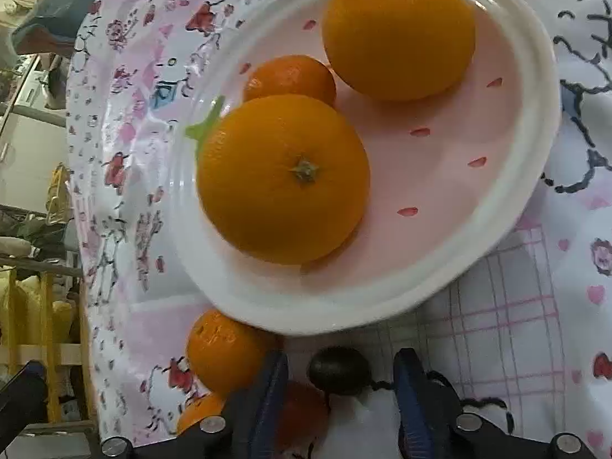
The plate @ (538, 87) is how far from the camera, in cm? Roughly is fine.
about 9 cm
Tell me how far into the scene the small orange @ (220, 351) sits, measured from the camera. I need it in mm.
about 132 mm
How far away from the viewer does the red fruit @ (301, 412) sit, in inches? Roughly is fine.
about 5 in
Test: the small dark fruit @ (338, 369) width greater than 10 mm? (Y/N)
Y
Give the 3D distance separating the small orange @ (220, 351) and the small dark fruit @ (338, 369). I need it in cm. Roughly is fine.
about 5 cm
